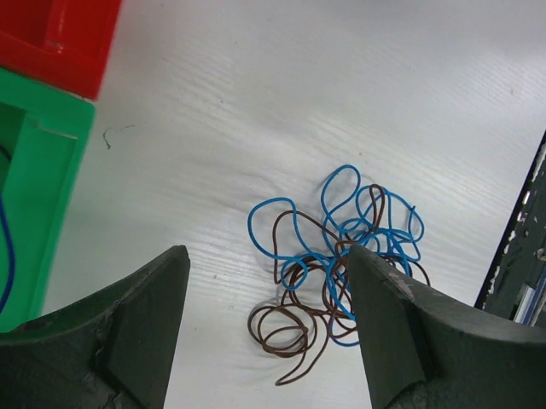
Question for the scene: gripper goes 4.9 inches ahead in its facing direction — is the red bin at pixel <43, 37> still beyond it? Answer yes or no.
No.
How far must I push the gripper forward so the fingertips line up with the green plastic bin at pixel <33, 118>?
3 centimetres ahead.
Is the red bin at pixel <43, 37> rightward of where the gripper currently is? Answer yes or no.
No.
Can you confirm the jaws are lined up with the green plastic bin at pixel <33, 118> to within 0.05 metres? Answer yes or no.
No.
